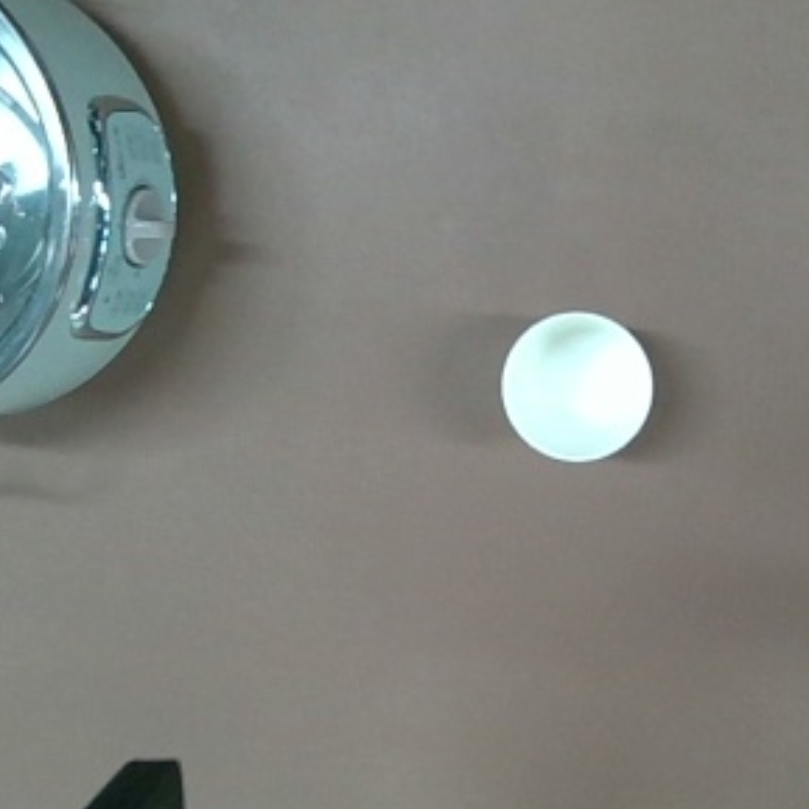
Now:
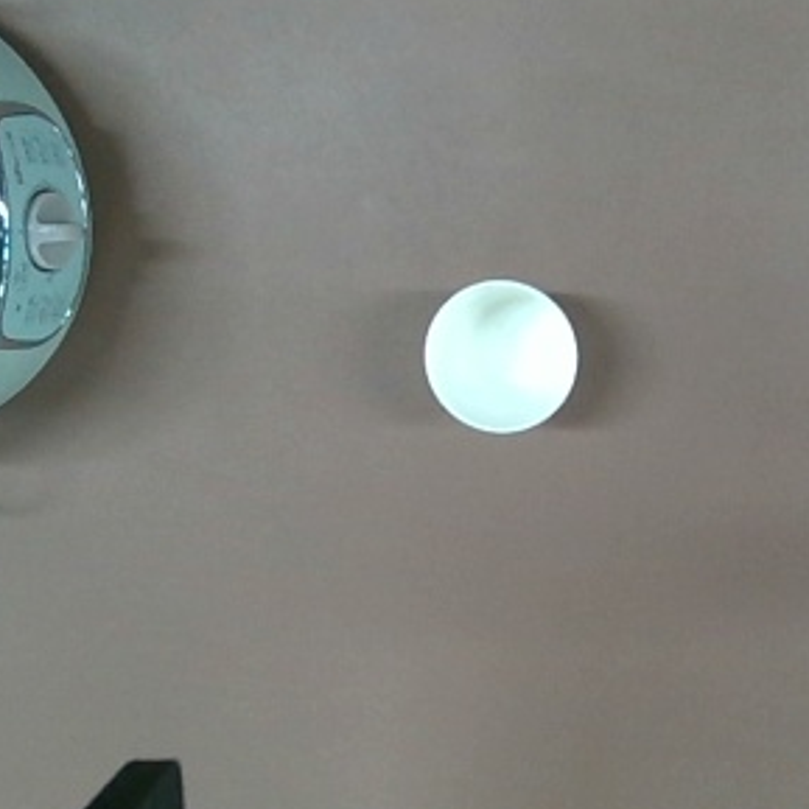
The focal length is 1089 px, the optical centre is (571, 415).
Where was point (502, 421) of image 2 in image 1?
[572, 450]
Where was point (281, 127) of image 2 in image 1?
[369, 142]
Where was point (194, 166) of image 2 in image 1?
[279, 173]
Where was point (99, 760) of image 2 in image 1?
[124, 753]
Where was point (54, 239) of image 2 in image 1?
[147, 235]
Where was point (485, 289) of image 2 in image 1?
[566, 320]
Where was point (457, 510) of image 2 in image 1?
[507, 532]
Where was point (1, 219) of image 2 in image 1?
[102, 212]
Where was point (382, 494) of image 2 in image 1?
[434, 510]
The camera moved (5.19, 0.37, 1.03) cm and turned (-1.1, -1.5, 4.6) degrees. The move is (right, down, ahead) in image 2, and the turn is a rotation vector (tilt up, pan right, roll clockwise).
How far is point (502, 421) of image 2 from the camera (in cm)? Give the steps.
Match in image 1: (572, 450)
Lens distortion: small
With the camera's turn undone = (572, 450) rotated by (1.1, 1.5, -4.6) degrees = (602, 428)
Parallax in x = 602 - 502 = 100 px
Pixels from centre = 602 - 571 = 31 px
Depth = (focal length · move right - pixels from centre · move ahead) / parallax = (1089 · 5.19 - 31 · 1.03) / 100 = (5651.91 - 31.93) / 100 = 5619.98 / 100 = 56.2 cm
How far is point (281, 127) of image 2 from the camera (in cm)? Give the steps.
Match in image 1: (369, 142)
Lens distortion: small
With the camera's turn undone = (369, 142) rotated by (1.1, 1.5, -4.6) degrees = (375, 137)
Parallax in x = 375 - 281 = 94 px
Pixels from centre = 375 - 571 = -196 px
Depth = (focal length · move right - pixels from centre · move ahead) / parallax = (1089 · 5.19 - (-196) · 1.03) / 94 = (5651.91 - (-201.88)) / 94 = 5853.79 / 94 = 62.3 cm
